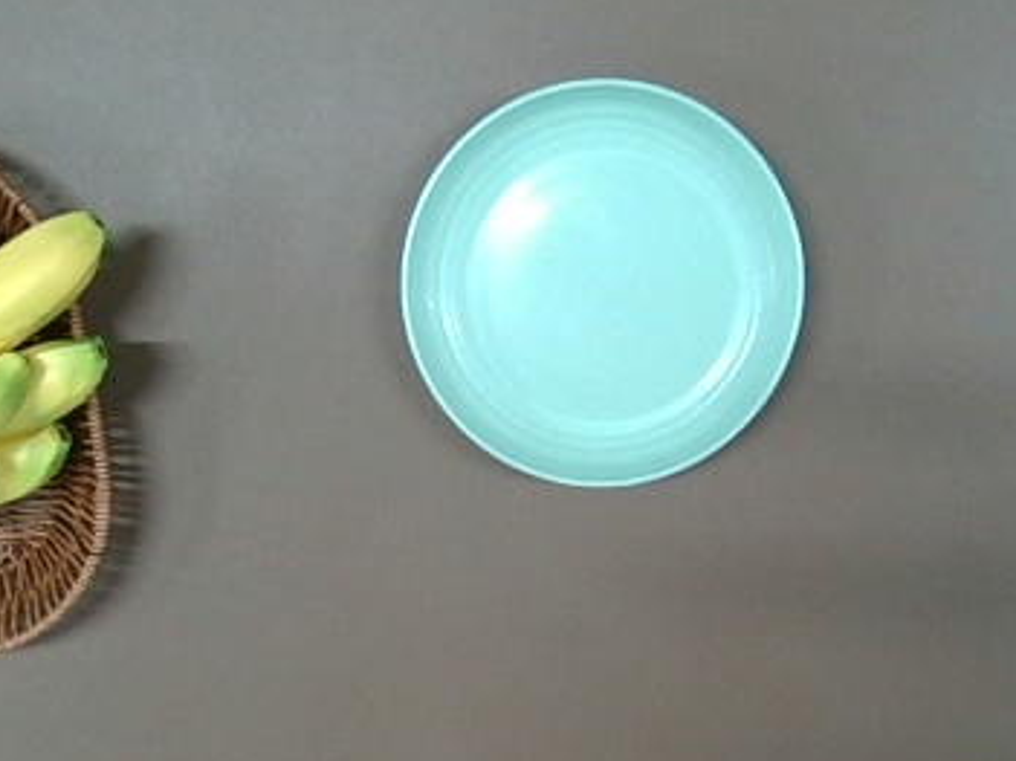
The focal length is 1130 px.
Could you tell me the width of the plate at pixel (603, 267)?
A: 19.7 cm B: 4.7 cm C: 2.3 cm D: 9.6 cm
A
